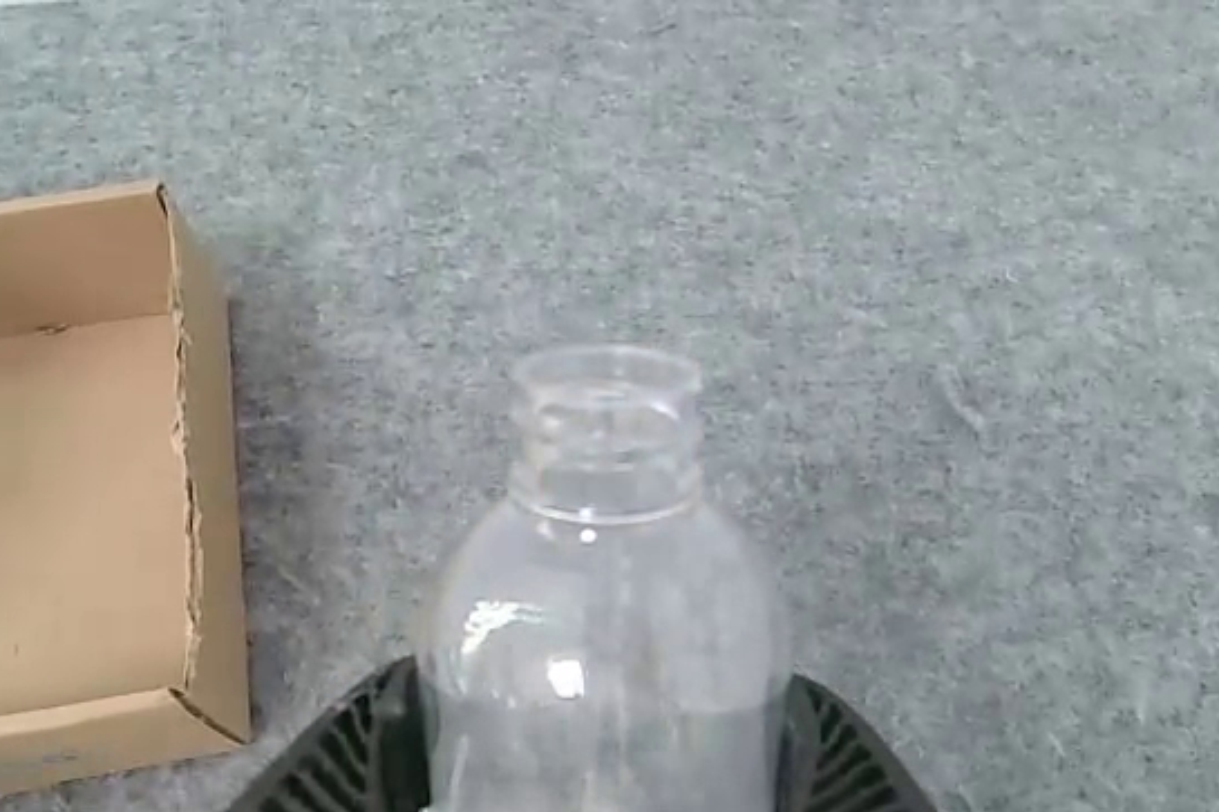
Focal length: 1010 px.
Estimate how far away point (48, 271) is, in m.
0.308
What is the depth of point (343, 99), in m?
0.365
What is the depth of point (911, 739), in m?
0.267
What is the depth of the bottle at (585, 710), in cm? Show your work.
Actual size ≈ 4.5 cm
Edges: (428, 710), (777, 710)
Size in the image = 777 - 428 = 349 px
Depth = focal length · actual size / size in the image = 1010 · 4.5 / 349 = 13.0 cm
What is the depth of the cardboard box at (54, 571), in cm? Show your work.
Actual size ≈ 16.1 cm
Edges: (33, 199), (67, 780)
Size in the image = √((67 - 33)² + (780 - 199)²) = 582 px
Depth = focal length · actual size / size in the image = 1010 · 16.1 / 582 = 27.9 cm
